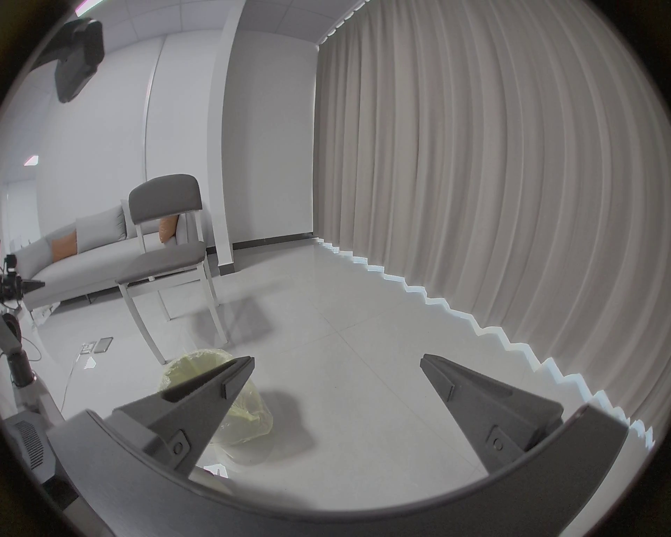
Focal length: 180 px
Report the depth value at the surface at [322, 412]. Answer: 0.51 m.
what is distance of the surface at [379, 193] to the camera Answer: 1.37 m.
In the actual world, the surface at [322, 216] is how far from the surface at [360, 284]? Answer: 1.24 m.
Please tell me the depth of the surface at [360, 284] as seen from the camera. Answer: 1.35 m.
